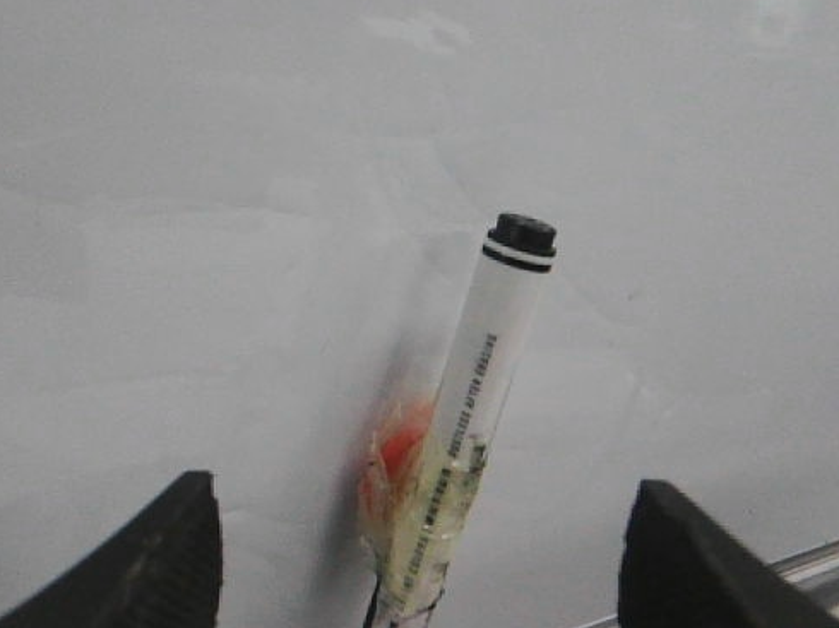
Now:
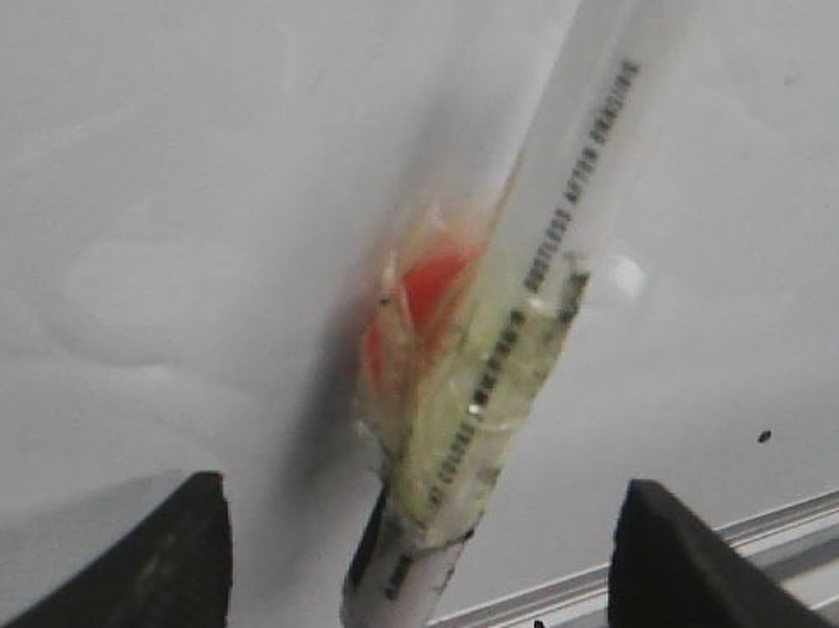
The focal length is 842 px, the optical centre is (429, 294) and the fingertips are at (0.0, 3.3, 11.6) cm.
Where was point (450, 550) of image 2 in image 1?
[420, 616]
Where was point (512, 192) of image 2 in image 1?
[439, 400]
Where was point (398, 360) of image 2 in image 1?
[380, 498]
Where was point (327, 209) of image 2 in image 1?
[333, 414]
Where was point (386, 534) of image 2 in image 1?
[380, 609]
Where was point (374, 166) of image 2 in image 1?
[359, 388]
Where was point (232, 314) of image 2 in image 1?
[280, 478]
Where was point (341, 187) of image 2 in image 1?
[341, 401]
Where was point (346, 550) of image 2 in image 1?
[358, 623]
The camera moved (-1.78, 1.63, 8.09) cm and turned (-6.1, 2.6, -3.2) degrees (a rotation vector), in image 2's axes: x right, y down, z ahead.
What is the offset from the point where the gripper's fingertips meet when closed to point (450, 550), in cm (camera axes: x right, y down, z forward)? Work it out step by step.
Match in image 1: (420, 616)
Lens distortion: small
Without the rotation = (420, 616) rotated by (6.1, -2.6, 3.2) degrees = (368, 515)
Disparity in x = 368 - 450 = -82 px
Pixels from centre = 368 - 429 = -61 px
Depth = (focal length * move right - pixels from centre * move ahead) / disparity = (842 * (-1.78) - (-61) * 8.09) / (-82) = (-1498.76 - (-493.49)) / (-82) = -1005.27 / (-82) = 12.3 cm
Right of the camera = (x - centre x) * depth / focal length = (450 - 429) * 12.3 / 842 = 0.3 cm
Down from the camera = (y - centre y) * depth / focal length = (550 - 294) * 12.3 / 842 = 3.7 cm
From the fingertips = (right, down, depth) - fingertips = (0.3, 3.7, 12.3) - (0.0, 3.3, 11.6) = (0.3, 0.4, 0.7) cm
Would closing now pinch that exact spot? yes
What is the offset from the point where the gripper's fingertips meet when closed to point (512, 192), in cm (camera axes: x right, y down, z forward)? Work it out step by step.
Match in image 1: (439, 400)
Lens distortion: small
Without the rotation = (439, 400) rotated by (6.1, -2.6, 3.2) degrees = (397, 309)
Disparity in y = 309 - 192 = 117 px
Pixels from centre = 309 - 294 = 15 px
Depth = (focal length * move down - pixels from centre * move ahead) / disparity = (842 * 1.63 - 15 * 8.09) / 117 = (1372.46 - 121.35) / 117 = 1251.11 / 117 = 10.7 cm
Right of the camera = (x - centre x) * depth / focal length = (512 - 429) * 10.7 / 842 = 1.1 cm
Down from the camera = (y - centre y) * depth / focal length = (192 - 294) * 10.7 / 842 = -1.3 cm
From the fingertips = (right, down, depth) - fingertips = (1.1, -1.3, 10.7) - (0.0, 3.3, 11.6) = (1.1, -4.6, -0.9) cm
Would closing now pinch that exact spot? no
